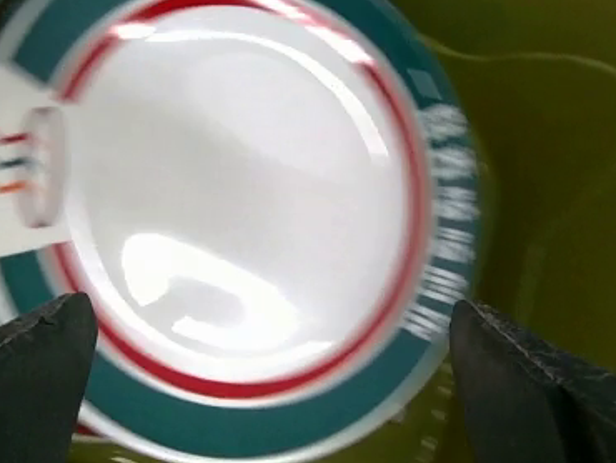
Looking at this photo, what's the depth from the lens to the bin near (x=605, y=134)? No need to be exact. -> Depth: 32 centimeters.
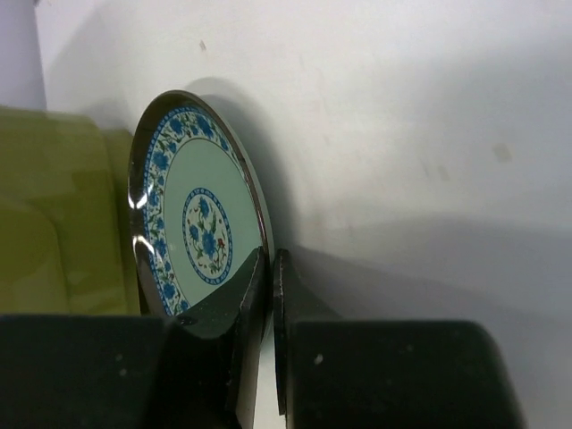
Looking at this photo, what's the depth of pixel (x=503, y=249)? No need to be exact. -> Depth: 8 centimeters.
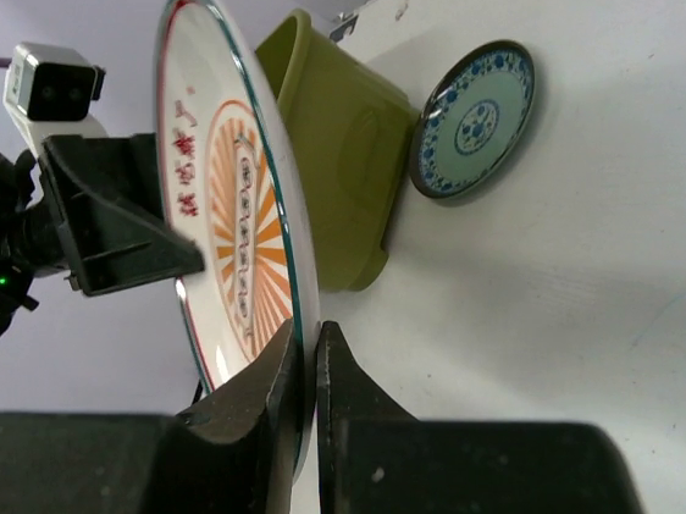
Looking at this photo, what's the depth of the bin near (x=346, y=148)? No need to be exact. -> Depth: 46 centimeters.
